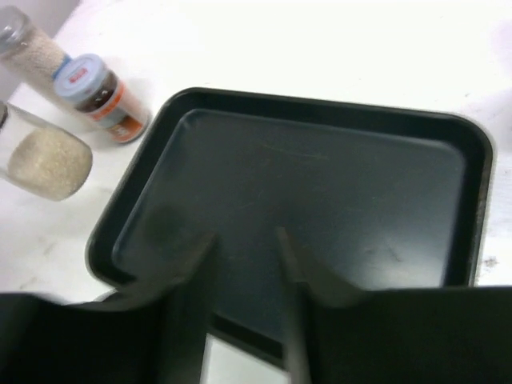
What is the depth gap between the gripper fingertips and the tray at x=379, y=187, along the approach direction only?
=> Still 10.7 centimetres.
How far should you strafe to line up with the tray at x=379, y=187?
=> Best guess: 11.7 centimetres right.
